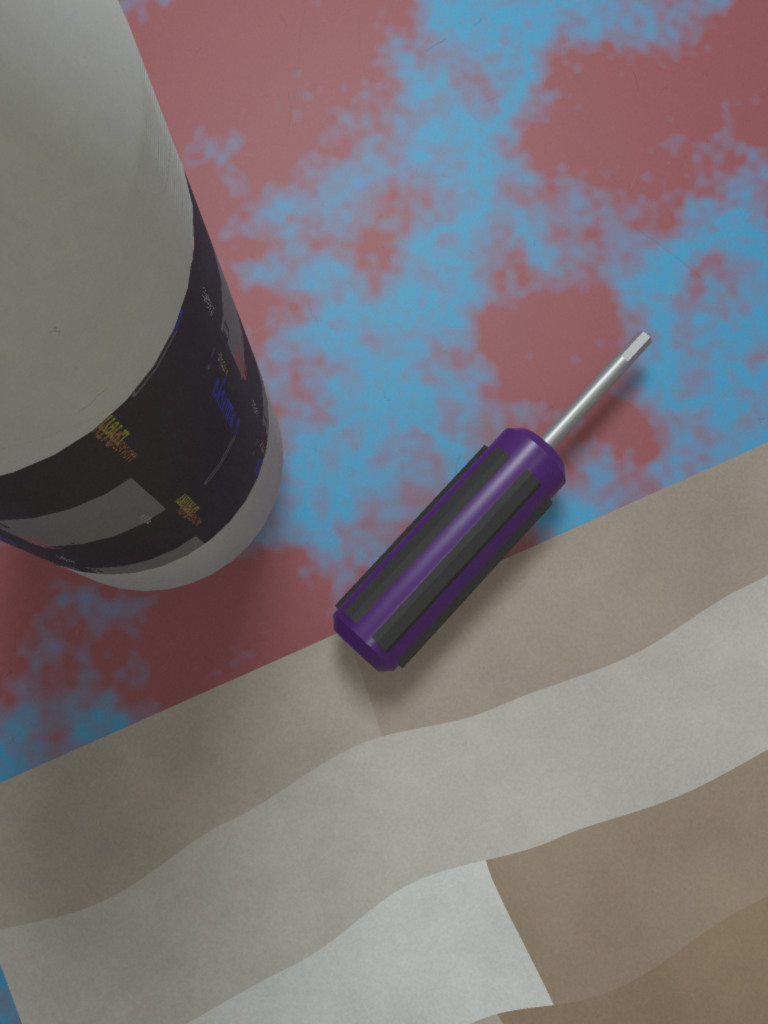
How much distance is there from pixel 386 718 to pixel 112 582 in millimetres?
83

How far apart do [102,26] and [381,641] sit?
0.597 feet

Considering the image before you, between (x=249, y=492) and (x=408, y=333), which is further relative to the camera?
(x=408, y=333)

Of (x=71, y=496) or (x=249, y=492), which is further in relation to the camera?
(x=249, y=492)

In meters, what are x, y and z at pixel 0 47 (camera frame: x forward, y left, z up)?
(0.112, 0.039, 0.047)

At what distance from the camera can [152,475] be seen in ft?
0.657

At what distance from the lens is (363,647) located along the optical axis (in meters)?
0.285

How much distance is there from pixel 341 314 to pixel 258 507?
0.222 feet

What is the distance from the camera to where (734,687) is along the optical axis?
30.5cm

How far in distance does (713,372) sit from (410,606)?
4.56 inches

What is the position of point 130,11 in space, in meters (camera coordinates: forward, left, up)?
(0.341, 0.078, 0.155)

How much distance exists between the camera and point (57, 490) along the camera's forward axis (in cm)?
17.9

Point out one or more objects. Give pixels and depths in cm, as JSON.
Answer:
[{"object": "screwdriver", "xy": [463, 533], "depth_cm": 28.9}]

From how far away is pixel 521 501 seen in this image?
291mm

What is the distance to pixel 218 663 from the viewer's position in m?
0.306

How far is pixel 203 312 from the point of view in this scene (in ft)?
0.593

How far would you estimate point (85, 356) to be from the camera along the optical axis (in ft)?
0.470

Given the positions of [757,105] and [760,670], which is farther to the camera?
[757,105]
